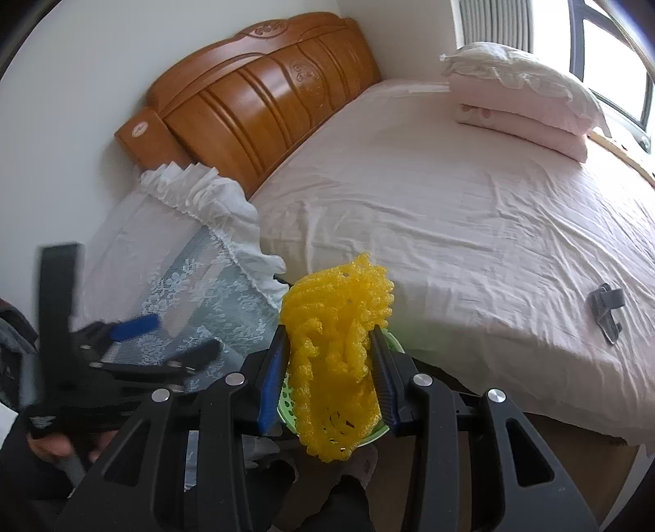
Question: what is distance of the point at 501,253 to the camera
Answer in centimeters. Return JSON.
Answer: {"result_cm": 50.3}

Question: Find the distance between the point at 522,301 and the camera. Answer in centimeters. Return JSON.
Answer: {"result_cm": 42.2}

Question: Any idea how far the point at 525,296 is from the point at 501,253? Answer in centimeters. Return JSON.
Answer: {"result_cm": 12.6}

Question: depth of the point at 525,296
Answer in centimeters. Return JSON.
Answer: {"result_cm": 42.7}

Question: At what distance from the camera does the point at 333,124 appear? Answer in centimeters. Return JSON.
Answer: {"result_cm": 101.5}

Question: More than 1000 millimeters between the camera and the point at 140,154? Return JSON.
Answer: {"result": false}

